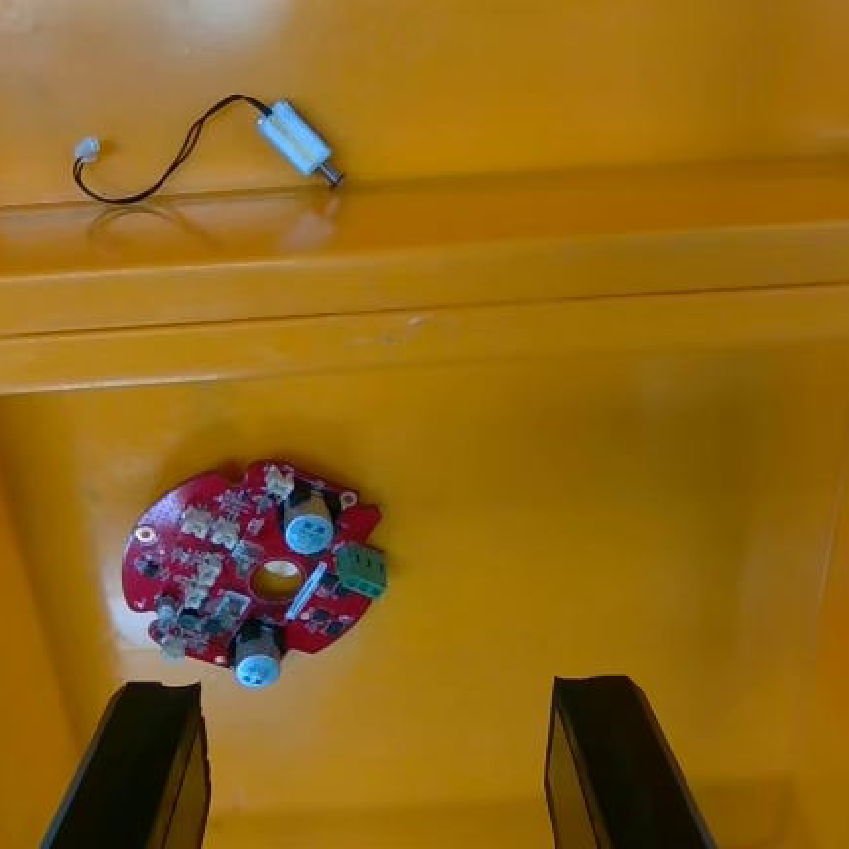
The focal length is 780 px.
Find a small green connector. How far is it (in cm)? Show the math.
Position in the image: (357, 568)
Endpoints: (337, 571), (385, 571)
Apparent size = 385 - 337 = 48 px
True size ≈ 1.7 cm
Distance = focal length × true size / apparent size = 780 × 1.7 / 48 = 27.6 cm
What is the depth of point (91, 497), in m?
0.274
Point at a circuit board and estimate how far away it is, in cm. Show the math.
Position in the image: (298, 560)
Endpoints: (122, 581), (366, 545)
Apparent size = √((366 - 122)² + (581 - 545)²) = 247 px
True size ≈ 8.6 cm
Distance = focal length × true size / apparent size = 780 × 8.6 / 247 = 27.2 cm
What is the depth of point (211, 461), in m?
0.269
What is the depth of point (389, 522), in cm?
27.9
